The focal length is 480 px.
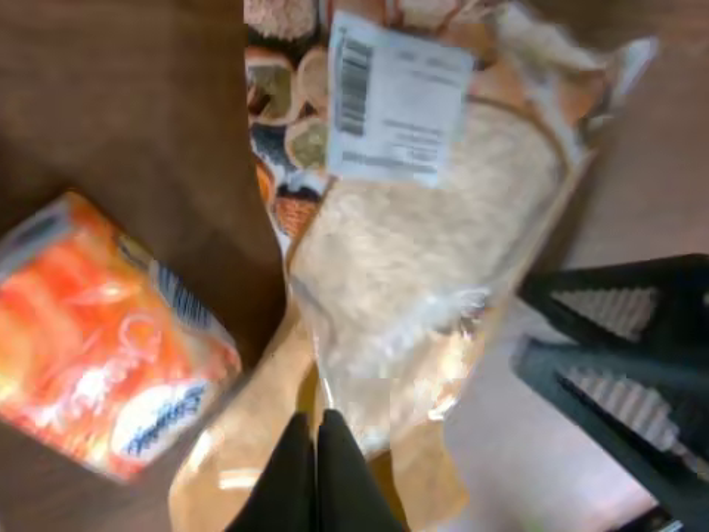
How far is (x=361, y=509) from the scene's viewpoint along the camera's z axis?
0.061m

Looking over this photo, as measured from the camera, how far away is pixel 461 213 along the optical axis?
0.570 ft

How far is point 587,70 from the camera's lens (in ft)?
0.618

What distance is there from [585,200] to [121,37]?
212mm

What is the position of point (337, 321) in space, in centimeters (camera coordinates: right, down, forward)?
(-0.6, 2.0, 17.3)

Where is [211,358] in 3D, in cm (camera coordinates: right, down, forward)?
(-4.3, 2.8, 14.3)

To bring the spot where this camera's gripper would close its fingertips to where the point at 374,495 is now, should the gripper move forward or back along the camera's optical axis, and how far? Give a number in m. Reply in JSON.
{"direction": "back", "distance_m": 0.030}

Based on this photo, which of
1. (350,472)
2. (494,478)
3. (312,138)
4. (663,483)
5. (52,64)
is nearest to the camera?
(350,472)

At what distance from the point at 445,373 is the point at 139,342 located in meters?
0.128

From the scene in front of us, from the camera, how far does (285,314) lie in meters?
0.177

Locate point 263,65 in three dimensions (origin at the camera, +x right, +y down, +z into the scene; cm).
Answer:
(-2.6, -5.7, 13.4)

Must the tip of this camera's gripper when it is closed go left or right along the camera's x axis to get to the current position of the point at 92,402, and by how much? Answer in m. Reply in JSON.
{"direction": "left", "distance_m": 0.062}

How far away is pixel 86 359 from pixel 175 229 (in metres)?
0.046

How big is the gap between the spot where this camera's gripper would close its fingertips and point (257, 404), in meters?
0.085

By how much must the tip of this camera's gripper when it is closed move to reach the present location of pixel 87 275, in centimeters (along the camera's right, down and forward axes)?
(-5.8, -3.2, 1.8)

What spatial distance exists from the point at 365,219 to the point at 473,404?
0.162 meters

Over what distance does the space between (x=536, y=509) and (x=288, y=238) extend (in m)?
0.364

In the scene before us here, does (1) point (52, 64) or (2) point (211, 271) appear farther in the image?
(2) point (211, 271)

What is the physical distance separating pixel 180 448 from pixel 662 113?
0.267m

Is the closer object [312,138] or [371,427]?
[312,138]

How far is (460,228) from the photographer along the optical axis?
17.6 centimetres

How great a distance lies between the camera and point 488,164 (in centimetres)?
17.0

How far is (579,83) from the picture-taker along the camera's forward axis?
185mm

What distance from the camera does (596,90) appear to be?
19.4cm

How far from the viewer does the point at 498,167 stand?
0.172 metres

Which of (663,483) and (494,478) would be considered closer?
(663,483)

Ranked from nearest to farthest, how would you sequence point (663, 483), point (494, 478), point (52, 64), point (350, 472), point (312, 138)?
point (350, 472)
point (52, 64)
point (312, 138)
point (663, 483)
point (494, 478)
